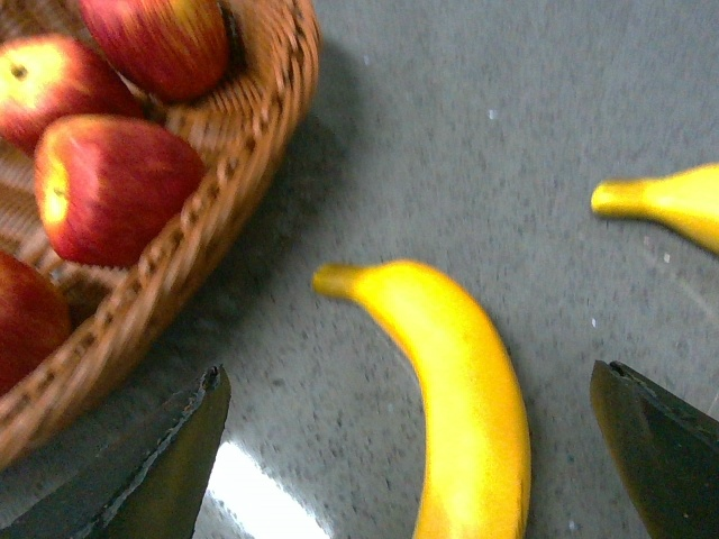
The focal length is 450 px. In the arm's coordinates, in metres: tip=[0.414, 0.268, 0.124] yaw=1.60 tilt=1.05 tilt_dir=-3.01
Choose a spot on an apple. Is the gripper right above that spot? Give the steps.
Apple: at (169, 45)
Where the gripper would land: (416, 445)
Gap right in the picture ≈ -0.116 m
Gap up in the picture ≈ 0.187 m
Picture right, in the arm's axes = (cos(yaw), sin(yaw)) = (cos(1.60), sin(1.60)) = (-0.029, 1.000)
Picture up, in the arm's axes = (-sin(yaw), cos(yaw)) = (-1.000, -0.029)
Move = gap right * picture right + gap up * picture up = -0.116 * (-0.029, 1.000) + 0.187 * (-1.000, -0.029) = (-0.184, -0.121) m
Target = tip + move = (0.414, 0.268) + (-0.184, -0.121) = (0.230, 0.147) m
Length of the move = sqrt((-0.184)^2 + (-0.121)^2) = 0.220 m
Lined up (within 0.02 m)? 0.220 >= 0.02, so no
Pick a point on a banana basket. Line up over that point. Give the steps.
Banana basket: at (271, 87)
Where the gripper would land: (416, 445)
Gap right in the picture ≈ -0.051 m
Gap up in the picture ≈ 0.135 m
Picture right, in the arm's axes = (cos(yaw), sin(yaw)) = (cos(1.60), sin(1.60)) = (-0.029, 1.000)
Picture up, in the arm's axes = (-sin(yaw), cos(yaw)) = (-1.000, -0.029)
Move = gap right * picture right + gap up * picture up = -0.051 * (-0.029, 1.000) + 0.135 * (-1.000, -0.029) = (-0.134, -0.055) m
Target = tip + move = (0.414, 0.268) + (-0.134, -0.055) = (0.280, 0.213) m
Length of the move = sqrt((-0.134)^2 + (-0.055)^2) = 0.145 m
Lined up already (within 0.02 m)? 0.145 >= 0.02, so no
